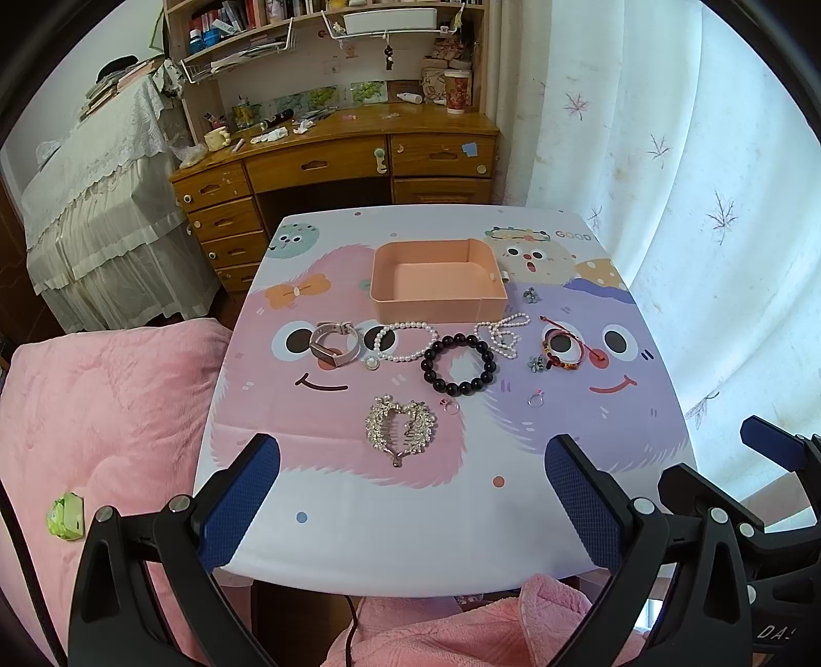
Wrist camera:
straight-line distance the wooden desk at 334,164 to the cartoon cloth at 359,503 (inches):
38.0
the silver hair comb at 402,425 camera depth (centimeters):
34.9
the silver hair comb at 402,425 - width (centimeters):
7.9
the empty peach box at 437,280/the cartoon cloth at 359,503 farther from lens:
empty peach box
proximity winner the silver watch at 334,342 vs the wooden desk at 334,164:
silver watch
